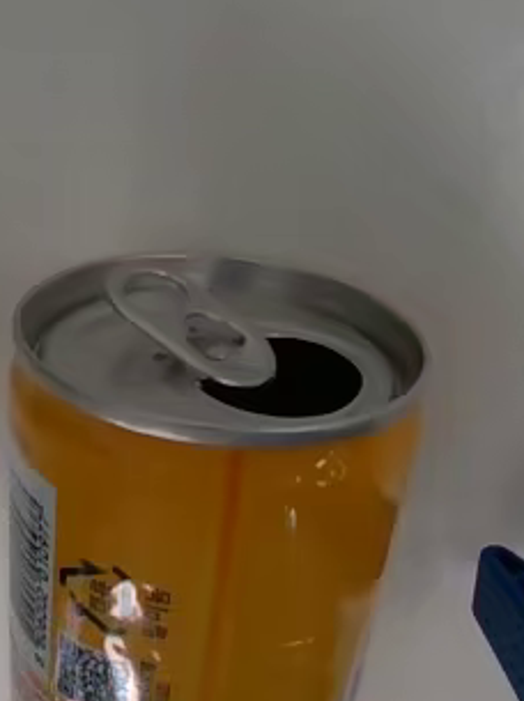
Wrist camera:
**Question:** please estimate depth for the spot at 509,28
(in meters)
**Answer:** About 0.122 metres.

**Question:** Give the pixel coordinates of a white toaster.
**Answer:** No white toaster in view.

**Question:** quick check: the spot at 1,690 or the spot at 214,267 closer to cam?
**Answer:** The spot at 214,267.

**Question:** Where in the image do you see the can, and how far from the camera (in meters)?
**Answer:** 194,667, 0.106 metres

